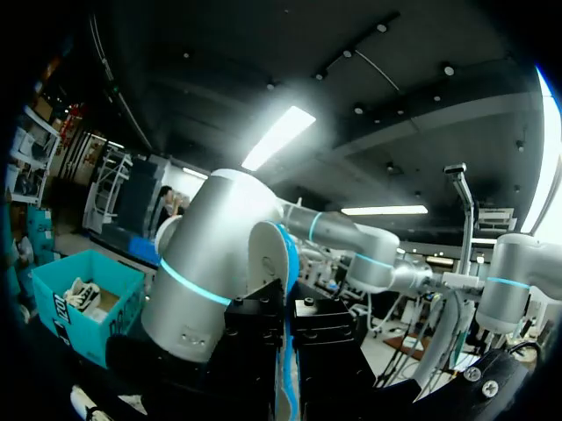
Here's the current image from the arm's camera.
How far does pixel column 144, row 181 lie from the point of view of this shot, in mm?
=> Roughly 1419 mm
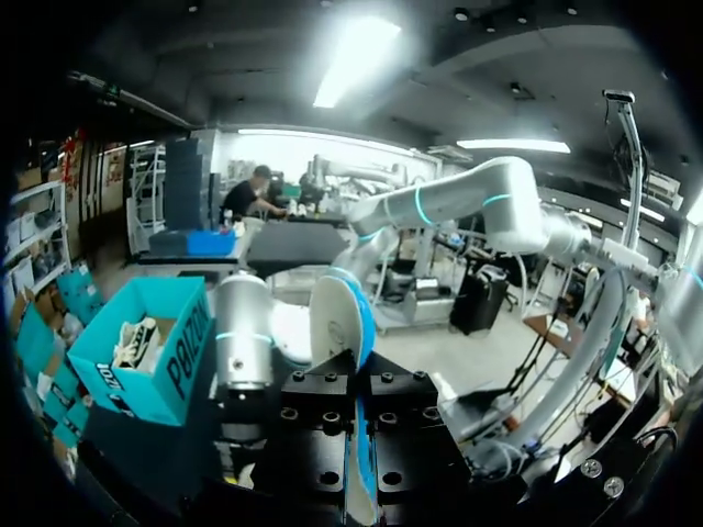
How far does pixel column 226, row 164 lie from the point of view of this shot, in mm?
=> Roughly 3611 mm
